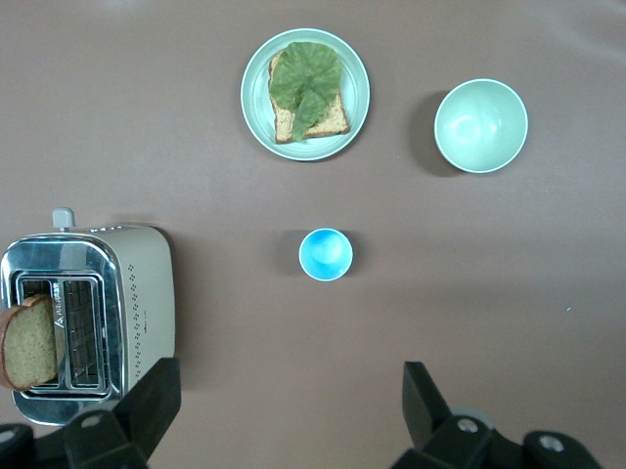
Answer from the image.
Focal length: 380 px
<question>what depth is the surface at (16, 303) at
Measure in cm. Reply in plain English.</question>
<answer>In camera coordinates, the surface at (16, 303) has a depth of 46.4 centimetres.</answer>
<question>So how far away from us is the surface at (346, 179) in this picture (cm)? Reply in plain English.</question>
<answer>The depth of the surface at (346, 179) is 61.8 centimetres.</answer>
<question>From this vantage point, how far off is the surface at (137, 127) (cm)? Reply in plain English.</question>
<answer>The surface at (137, 127) has a depth from the camera of 61.8 centimetres.</answer>
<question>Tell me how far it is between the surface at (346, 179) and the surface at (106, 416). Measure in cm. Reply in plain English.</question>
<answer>The vector from the surface at (346, 179) to the surface at (106, 416) has a length of 54.3 centimetres.</answer>
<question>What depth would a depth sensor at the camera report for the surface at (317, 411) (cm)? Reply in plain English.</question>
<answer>The picture puts the surface at (317, 411) at a depth of 65.9 centimetres.</answer>
